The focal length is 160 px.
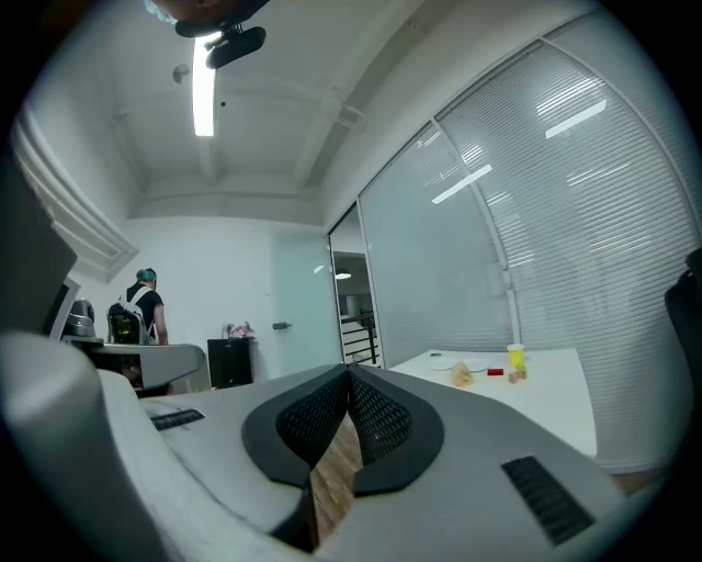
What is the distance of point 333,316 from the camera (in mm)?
2300

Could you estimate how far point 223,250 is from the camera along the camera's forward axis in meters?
1.798

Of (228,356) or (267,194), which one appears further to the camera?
(267,194)

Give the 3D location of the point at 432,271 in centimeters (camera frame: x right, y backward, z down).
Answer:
(54.8, -104.2, -4.5)

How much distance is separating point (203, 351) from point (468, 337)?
250.8cm

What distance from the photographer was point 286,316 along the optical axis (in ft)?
6.543

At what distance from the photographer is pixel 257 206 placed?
2.205m

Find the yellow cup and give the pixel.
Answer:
[516,352]

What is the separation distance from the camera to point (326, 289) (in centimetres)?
234.6

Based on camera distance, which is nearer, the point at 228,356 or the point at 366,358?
the point at 228,356

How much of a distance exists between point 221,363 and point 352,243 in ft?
8.522

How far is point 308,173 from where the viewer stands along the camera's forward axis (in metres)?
2.459

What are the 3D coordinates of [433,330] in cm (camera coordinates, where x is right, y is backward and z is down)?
(55.9, -102.2, 35.7)

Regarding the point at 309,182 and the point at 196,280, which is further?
the point at 309,182

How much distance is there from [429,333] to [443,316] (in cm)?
16.6

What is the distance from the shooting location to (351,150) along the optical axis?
190.5cm

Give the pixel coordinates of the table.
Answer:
(548, 395)

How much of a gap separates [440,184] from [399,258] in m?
0.621

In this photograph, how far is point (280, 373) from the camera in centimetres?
178.4
